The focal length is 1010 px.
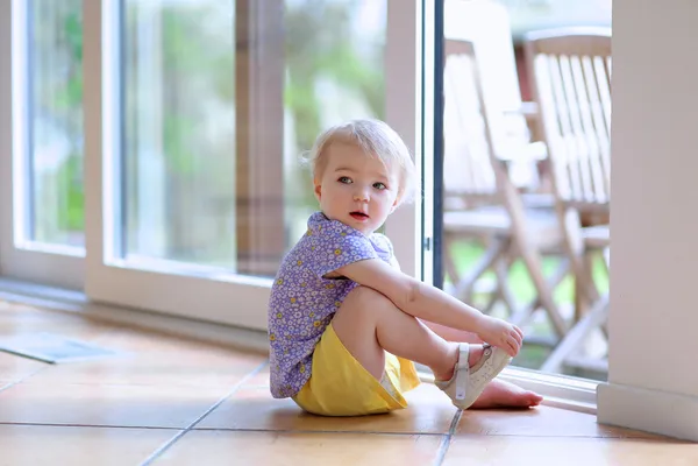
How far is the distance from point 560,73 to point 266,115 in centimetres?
110

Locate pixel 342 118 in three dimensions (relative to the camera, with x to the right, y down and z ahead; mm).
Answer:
(-13, -238, 2100)

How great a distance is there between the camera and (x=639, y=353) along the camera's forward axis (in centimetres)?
134

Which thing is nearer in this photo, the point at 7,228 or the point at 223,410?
the point at 223,410

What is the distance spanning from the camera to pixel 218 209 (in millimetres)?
2297

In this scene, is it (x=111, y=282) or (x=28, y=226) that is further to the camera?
(x=28, y=226)

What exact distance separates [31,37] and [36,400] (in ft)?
5.20

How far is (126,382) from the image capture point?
1654 millimetres

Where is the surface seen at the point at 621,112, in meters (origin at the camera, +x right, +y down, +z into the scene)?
(0.36, -0.16, 1.33)

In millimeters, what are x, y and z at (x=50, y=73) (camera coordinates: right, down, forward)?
(-833, -443, 2820)

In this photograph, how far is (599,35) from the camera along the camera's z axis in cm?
271

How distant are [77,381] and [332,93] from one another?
0.82 m

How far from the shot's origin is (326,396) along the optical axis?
143 centimetres

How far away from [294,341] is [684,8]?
2.25ft

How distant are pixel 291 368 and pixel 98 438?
287 mm

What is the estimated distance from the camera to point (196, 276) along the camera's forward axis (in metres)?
2.18

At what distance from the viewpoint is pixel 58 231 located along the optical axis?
2811 mm

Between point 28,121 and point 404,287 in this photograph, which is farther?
point 28,121

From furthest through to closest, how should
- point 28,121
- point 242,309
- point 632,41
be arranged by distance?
point 28,121 → point 242,309 → point 632,41

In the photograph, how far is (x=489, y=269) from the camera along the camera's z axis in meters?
3.84

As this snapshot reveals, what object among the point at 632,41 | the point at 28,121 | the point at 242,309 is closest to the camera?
the point at 632,41

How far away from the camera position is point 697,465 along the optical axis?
3.93 ft

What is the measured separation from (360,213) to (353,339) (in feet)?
0.59
